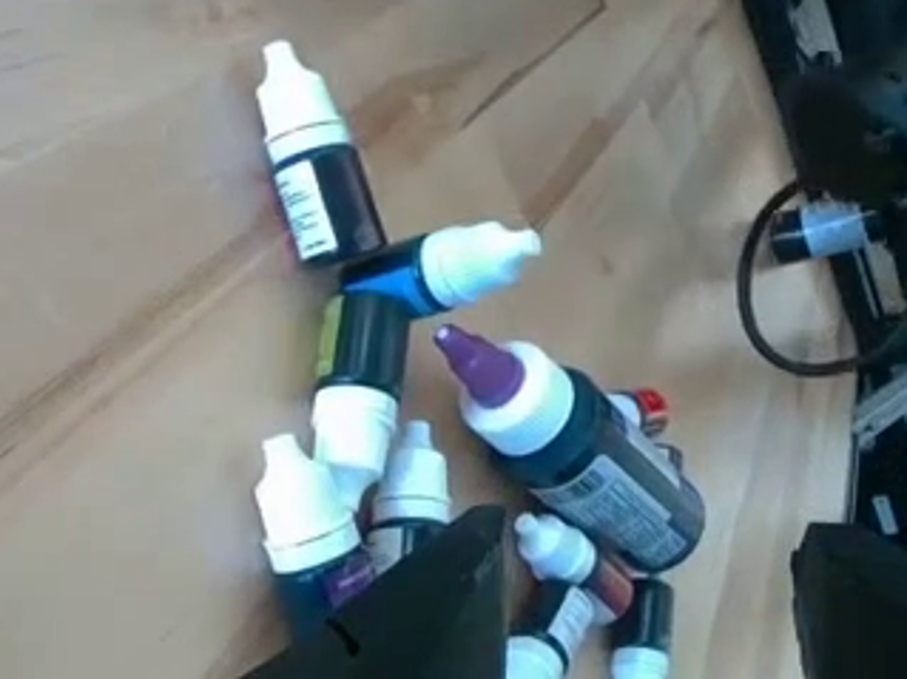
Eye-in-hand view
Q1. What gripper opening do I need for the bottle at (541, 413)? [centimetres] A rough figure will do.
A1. 3 centimetres

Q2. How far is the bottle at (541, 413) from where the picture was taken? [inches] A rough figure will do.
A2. 8 inches

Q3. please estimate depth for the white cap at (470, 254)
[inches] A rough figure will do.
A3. 7 inches

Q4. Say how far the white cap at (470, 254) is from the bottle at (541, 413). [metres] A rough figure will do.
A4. 0.04 metres

